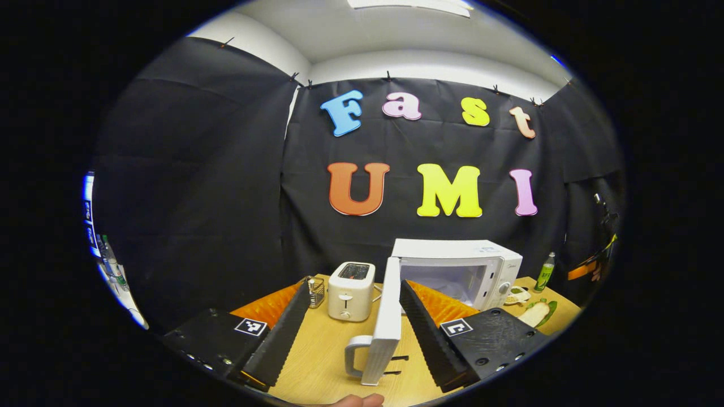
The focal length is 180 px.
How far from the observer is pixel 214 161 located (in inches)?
21.90

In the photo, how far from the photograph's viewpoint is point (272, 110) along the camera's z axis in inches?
30.77

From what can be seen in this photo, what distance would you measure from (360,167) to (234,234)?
71.2cm

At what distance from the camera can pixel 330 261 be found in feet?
2.906

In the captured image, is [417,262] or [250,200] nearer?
[417,262]

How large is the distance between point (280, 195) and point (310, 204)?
0.183 meters

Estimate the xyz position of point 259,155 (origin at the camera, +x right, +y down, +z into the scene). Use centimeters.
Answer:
(-49.2, -28.1, 75.8)

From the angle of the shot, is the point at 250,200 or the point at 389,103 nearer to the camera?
the point at 250,200

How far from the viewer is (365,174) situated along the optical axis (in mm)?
891

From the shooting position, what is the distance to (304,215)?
0.892 metres

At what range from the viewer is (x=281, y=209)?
897 mm

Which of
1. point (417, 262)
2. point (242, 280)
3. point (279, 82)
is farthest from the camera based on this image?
point (279, 82)

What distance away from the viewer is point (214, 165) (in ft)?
1.840

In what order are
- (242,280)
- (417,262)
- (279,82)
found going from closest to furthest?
(417,262)
(242,280)
(279,82)

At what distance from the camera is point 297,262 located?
2.995 ft

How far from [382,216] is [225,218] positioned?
2.385ft

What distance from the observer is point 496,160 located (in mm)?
746

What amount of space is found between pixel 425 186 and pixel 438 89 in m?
0.762

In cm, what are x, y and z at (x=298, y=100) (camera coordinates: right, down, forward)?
(-39.1, -77.5, 93.1)

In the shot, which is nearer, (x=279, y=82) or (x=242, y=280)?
(x=242, y=280)

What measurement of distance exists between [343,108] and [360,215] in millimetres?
719

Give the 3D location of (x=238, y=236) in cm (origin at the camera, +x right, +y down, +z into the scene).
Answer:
(-54.6, 15.2, 67.3)

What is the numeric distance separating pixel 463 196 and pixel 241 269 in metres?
1.144
